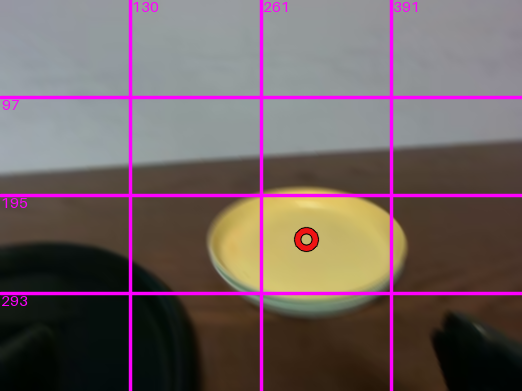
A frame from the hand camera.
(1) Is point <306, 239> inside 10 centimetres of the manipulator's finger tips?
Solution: no
